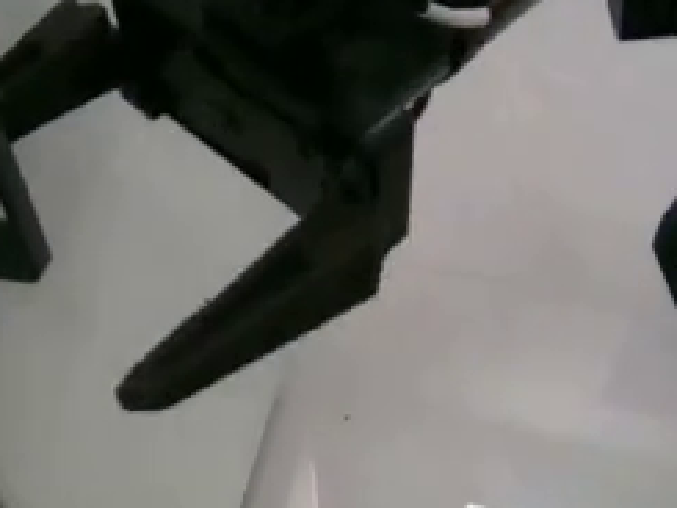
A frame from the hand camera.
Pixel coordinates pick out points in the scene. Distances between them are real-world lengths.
Going straight from pixel (324, 117) to pixel (515, 219) covers 83.4 centimetres.
Along the camera's viewing axis, pixel (89, 385) is 41.5 centimetres out.
Pixel (117, 476) has a depth from the camera of 46.8 centimetres.
Pixel (227, 421) appears at a camera distance of 67.0 centimetres.
In this image, the depth of pixel (324, 117) is roughly 22.3 centimetres.
Pixel (548, 479) and pixel (227, 421) are 34.6 centimetres apart.
In this image, the depth of pixel (429, 288) is roughly 95.9 centimetres.
